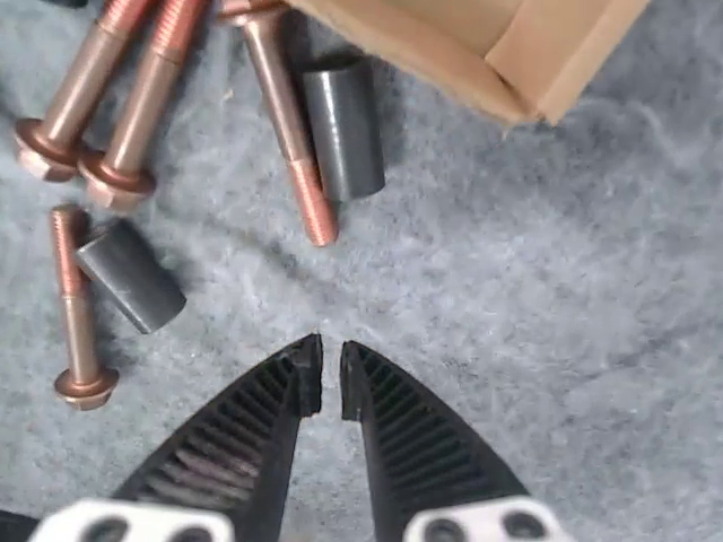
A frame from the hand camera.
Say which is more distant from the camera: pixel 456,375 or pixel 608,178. pixel 456,375
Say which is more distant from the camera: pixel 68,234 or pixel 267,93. pixel 68,234
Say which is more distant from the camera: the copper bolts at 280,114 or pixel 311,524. pixel 311,524
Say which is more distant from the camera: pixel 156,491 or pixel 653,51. pixel 653,51
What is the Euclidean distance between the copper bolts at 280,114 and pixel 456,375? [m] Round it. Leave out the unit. 0.11
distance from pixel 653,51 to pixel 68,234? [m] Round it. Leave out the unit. 0.18
